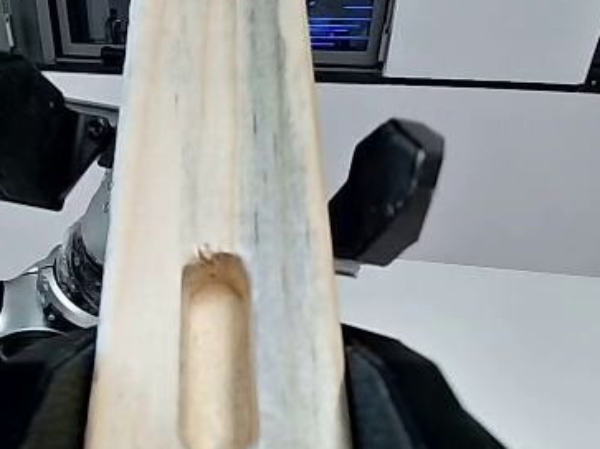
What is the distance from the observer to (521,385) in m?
0.559

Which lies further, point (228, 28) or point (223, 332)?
point (228, 28)

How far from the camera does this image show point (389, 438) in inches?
2.41

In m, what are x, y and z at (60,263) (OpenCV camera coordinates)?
(-0.154, 0.024, 0.307)

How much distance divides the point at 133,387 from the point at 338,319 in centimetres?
3.4

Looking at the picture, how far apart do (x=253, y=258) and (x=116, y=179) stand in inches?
1.18

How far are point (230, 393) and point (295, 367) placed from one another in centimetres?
1.1

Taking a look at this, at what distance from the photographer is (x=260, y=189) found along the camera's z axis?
9.2 cm

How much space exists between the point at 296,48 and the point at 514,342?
616 millimetres

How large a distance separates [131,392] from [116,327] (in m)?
0.011

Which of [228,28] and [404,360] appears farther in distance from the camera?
[228,28]

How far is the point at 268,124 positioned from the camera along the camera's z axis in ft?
0.330

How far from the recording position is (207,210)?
0.288 feet

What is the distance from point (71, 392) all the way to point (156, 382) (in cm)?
1.2

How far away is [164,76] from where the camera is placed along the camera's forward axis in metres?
0.103

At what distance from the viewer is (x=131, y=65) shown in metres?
0.104

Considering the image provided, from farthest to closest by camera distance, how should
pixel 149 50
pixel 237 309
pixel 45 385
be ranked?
pixel 149 50 → pixel 237 309 → pixel 45 385

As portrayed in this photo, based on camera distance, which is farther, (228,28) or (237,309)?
(228,28)

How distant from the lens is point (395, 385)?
0.213 feet

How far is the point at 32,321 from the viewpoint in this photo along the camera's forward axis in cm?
31.5

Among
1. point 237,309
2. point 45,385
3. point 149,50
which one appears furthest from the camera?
point 149,50

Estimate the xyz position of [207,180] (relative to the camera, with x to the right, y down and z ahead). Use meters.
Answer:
(-0.017, -0.008, 0.091)

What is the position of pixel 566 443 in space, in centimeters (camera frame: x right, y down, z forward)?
(24.8, 20.6, 48.1)
